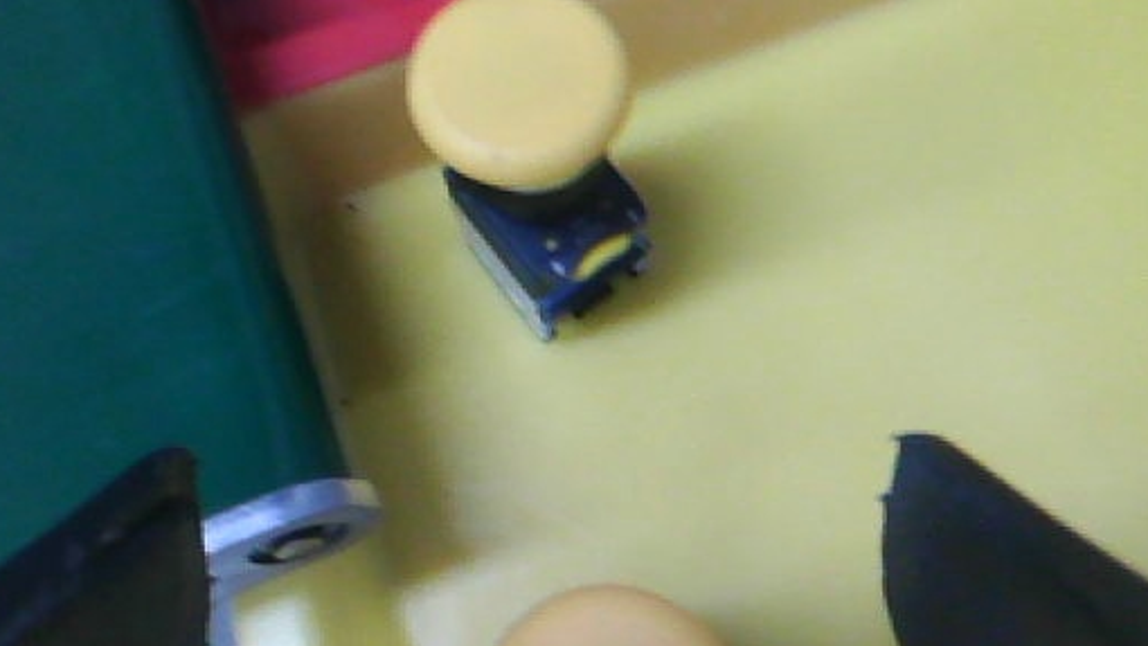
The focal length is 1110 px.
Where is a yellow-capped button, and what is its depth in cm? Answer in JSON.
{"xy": [518, 93], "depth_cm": 18.6}
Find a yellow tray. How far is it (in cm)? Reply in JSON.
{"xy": [944, 149], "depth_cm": 26.1}
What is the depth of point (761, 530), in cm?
22.8
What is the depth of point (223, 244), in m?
0.19
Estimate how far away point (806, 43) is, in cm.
27.5
